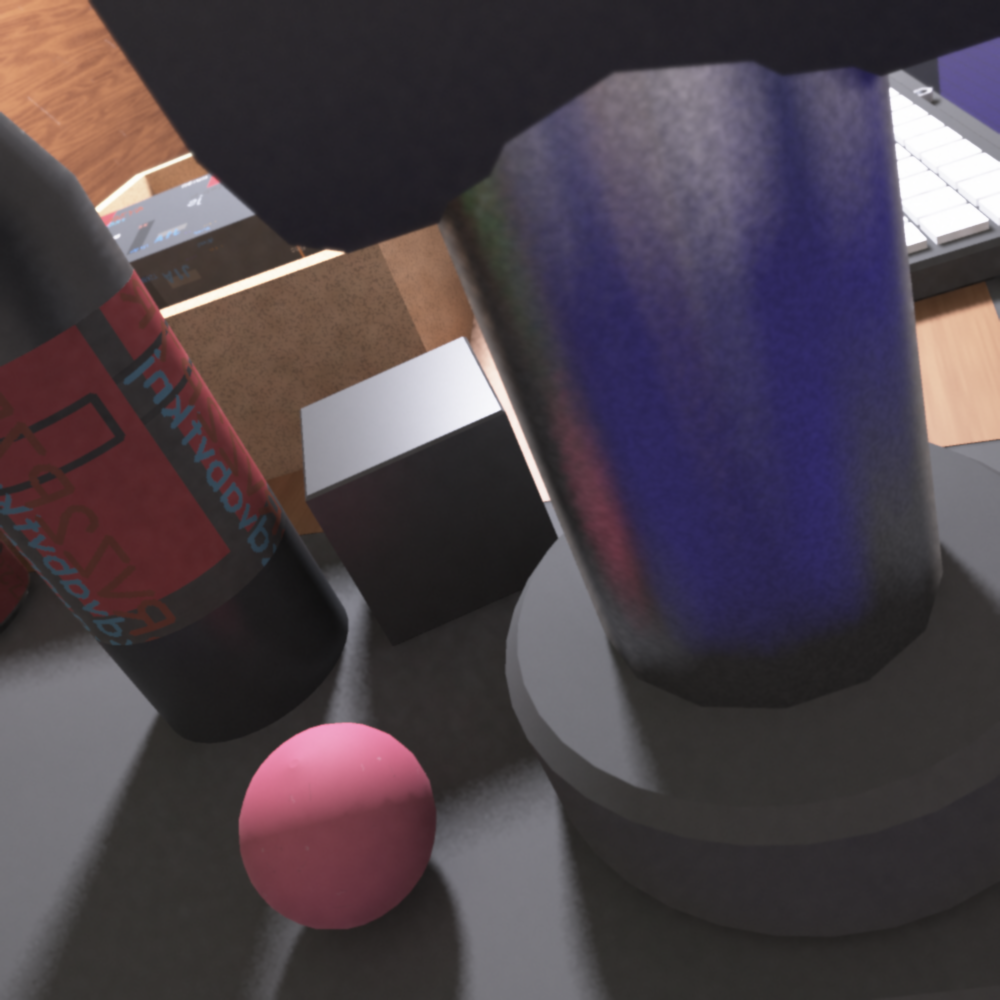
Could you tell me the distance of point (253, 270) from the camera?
17.14 inches

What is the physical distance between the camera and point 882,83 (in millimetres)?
111

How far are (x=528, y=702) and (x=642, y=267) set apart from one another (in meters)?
0.093

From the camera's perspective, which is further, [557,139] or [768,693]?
[768,693]

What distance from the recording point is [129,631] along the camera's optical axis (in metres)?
0.223

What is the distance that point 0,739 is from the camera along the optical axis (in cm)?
28.6

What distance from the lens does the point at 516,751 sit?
20.8 centimetres

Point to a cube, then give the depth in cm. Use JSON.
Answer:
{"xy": [424, 491], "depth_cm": 22.9}

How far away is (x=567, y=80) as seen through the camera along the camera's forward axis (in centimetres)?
9.4

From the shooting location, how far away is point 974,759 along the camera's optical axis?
0.132 meters

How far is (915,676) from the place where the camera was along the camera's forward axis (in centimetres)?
14.5

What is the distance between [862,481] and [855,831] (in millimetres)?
51

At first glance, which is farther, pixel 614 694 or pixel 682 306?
pixel 614 694

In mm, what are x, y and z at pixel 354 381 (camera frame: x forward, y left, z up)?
(336, 54, 44)

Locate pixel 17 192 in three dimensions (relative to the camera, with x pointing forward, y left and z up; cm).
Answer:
(18.0, 9.7, 6.2)

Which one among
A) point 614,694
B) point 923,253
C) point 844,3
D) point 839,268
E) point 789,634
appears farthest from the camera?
point 923,253

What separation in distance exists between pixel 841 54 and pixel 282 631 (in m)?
0.191

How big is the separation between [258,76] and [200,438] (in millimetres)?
138
